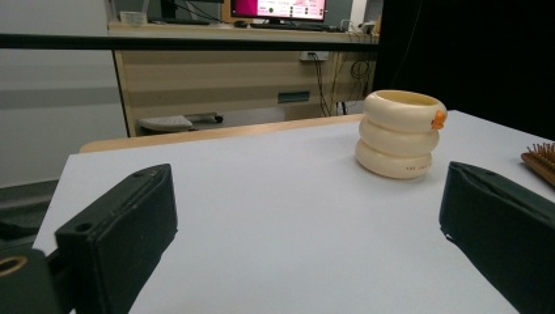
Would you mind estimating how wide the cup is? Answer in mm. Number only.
99
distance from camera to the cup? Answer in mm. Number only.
345
